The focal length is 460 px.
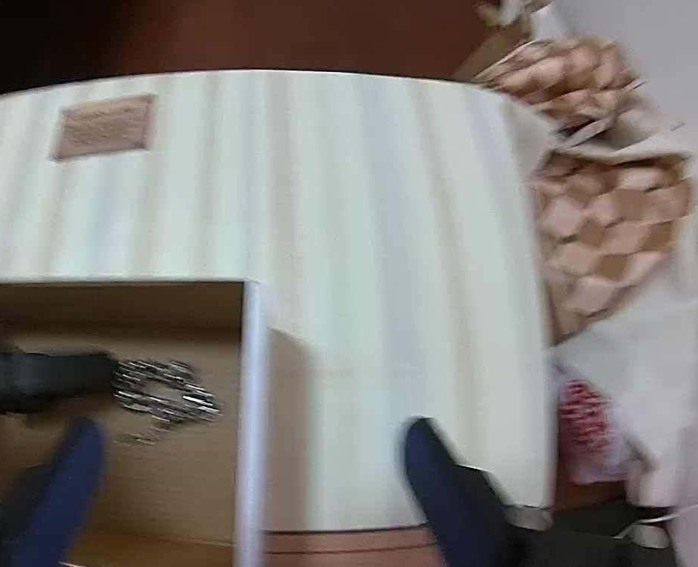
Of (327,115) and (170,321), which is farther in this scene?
(327,115)

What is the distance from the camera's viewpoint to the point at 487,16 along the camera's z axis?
0.728 m

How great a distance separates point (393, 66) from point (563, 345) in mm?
656

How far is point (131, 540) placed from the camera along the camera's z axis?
0.605 feet

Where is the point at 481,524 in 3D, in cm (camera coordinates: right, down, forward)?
(2.7, 4.4, 7.6)

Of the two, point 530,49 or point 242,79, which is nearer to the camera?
point 242,79

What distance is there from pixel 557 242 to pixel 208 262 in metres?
0.494

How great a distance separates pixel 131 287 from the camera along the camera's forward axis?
17.6 centimetres

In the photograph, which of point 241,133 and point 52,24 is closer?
point 241,133

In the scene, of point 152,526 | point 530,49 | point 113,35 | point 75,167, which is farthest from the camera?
point 113,35

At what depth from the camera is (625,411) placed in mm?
492

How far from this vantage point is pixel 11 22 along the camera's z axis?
3.014 feet

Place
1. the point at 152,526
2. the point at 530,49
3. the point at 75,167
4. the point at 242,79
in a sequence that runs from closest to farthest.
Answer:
the point at 152,526, the point at 75,167, the point at 242,79, the point at 530,49

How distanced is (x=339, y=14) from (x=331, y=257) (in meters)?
0.937

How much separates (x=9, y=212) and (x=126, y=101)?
0.378ft

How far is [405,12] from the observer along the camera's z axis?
98.8 centimetres

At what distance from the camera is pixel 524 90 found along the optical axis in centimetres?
57.0

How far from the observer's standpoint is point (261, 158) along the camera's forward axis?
277 millimetres

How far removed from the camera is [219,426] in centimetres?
21.9

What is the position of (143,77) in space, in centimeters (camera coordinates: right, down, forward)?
(-14.5, -15.6, 29.5)

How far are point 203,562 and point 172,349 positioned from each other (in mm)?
112

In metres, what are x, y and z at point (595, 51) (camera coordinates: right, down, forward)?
(0.381, -0.334, 0.551)

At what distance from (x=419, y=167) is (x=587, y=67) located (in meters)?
0.471
